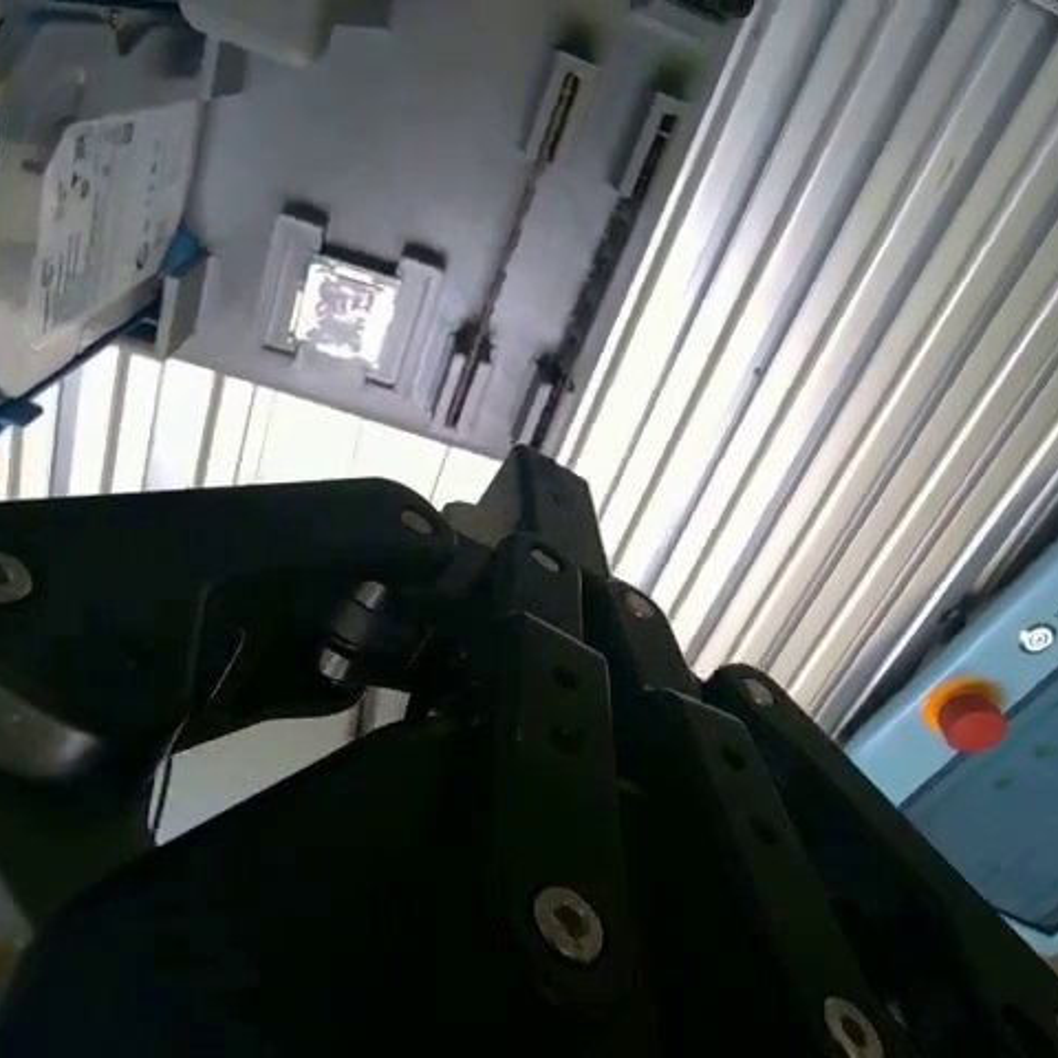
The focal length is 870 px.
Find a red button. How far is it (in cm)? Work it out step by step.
Position in the image: (970, 717)
Opposite edges: (972, 693), (972, 752)
Apparent span = 752 - 693 = 59 px
Real span ≈ 2.8 cm
Depth = focal length · real span / apparent span = 870 · 2.8 / 59 = 41.3 cm
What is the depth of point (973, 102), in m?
0.321
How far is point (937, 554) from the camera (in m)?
0.421
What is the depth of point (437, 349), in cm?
35.4
